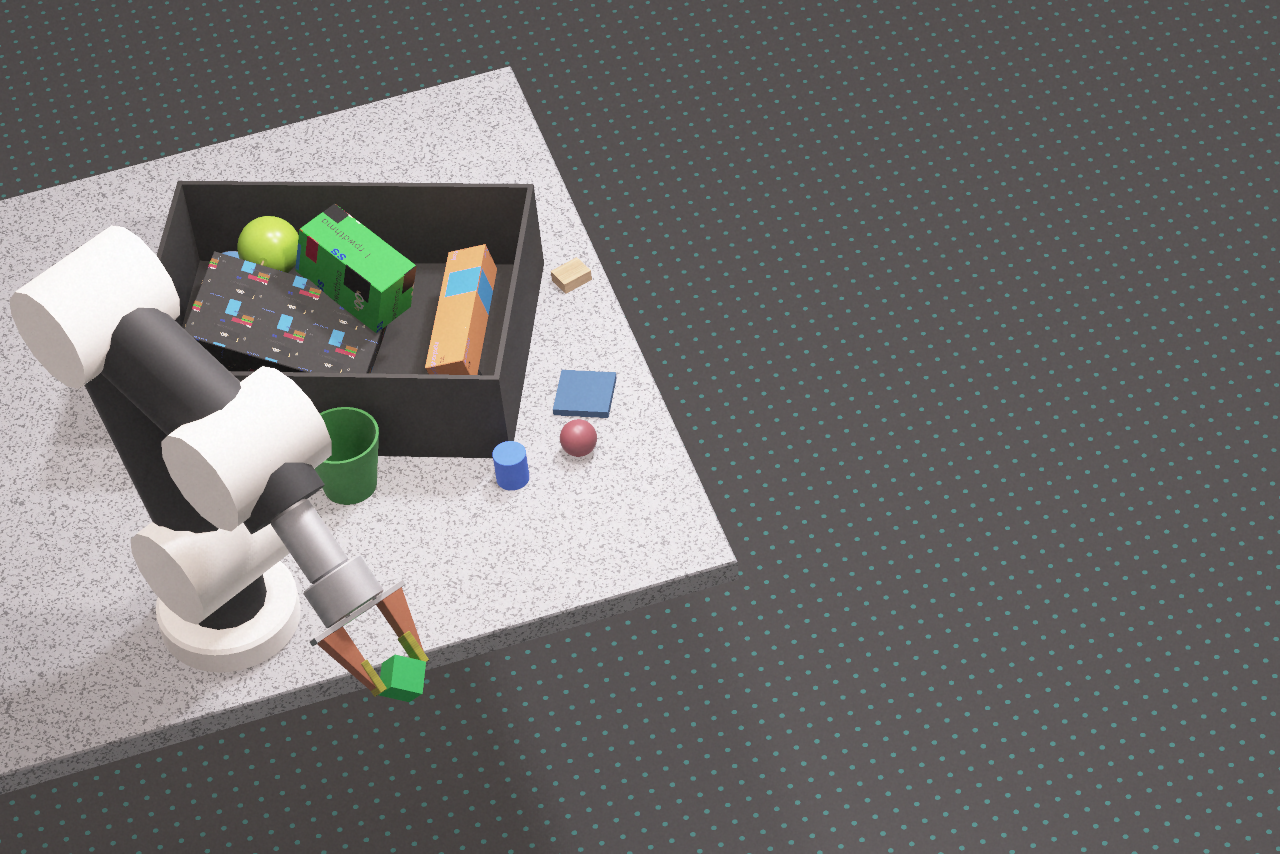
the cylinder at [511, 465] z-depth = 11.5 feet
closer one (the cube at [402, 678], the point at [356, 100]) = The cube at [402, 678]
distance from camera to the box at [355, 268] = 11.7 feet
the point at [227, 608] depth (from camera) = 11.0 feet
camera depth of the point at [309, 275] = 11.9 feet
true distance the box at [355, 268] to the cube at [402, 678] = 1.9 feet
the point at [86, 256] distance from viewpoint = 10.4 feet
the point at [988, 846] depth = 13.3 feet
